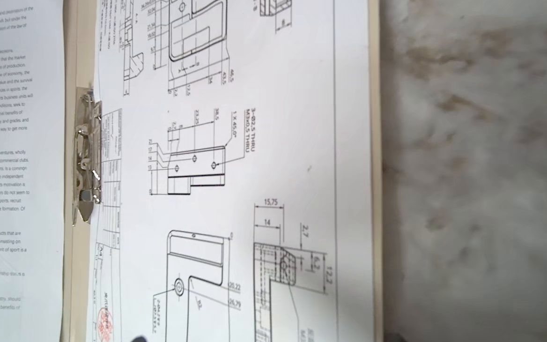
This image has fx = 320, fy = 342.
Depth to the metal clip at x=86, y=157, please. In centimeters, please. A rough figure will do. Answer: Approximately 23 centimeters.
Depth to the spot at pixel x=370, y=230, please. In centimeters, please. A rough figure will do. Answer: Approximately 10 centimeters.
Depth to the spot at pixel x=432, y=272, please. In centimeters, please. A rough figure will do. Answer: Approximately 9 centimeters.
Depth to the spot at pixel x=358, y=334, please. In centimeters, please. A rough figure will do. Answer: Approximately 10 centimeters.
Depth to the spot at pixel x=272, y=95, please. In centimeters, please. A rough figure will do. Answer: Approximately 13 centimeters.
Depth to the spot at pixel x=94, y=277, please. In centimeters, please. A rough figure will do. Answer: Approximately 22 centimeters.
